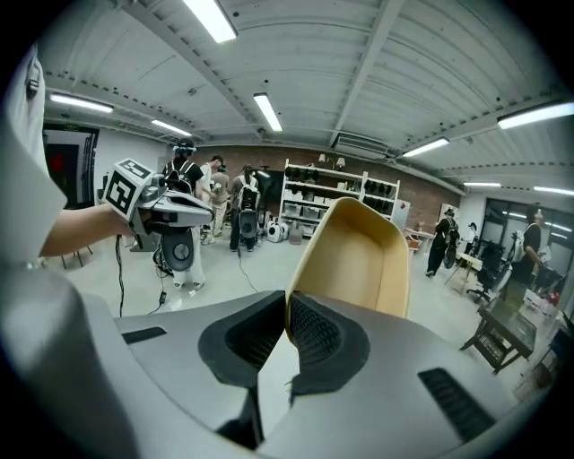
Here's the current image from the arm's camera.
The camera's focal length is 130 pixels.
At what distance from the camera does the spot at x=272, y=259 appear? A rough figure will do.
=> 248 cm
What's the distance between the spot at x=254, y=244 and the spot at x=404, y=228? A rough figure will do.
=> 426 cm
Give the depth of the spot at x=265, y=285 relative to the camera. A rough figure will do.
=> 176 cm
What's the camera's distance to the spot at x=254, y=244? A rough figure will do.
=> 280 cm
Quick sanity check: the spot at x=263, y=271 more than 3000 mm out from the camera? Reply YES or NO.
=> NO
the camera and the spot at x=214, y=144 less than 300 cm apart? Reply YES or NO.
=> NO
